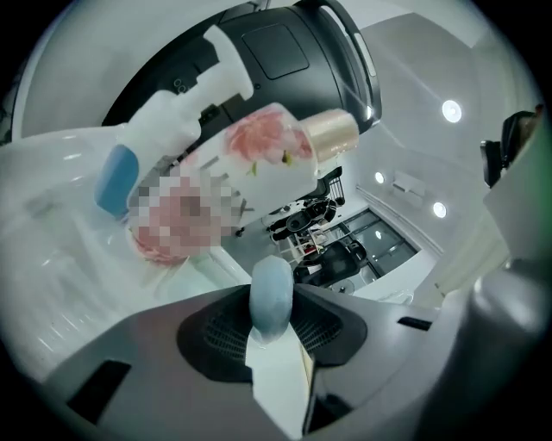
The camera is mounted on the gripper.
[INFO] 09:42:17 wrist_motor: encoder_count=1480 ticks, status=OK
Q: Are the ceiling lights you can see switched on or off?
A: The ceiling lights are switched on.
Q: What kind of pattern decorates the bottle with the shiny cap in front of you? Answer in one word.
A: Floral
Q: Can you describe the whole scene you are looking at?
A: I see an indoor room through a wide, rounded lens, with my gripper at the bottom of the view. Two bottles are close by, next to a large black object. Further back there are dark office furnishings, and the room has pale walls and a pale ceiling.
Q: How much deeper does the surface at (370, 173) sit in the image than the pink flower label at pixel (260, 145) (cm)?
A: The surface at (370, 173) is farther by 522 cm.
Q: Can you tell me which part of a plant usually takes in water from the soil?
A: The roots usually take in water from the soil.
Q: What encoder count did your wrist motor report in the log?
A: The wrist motor reported an encoder count of 1480 ticks.
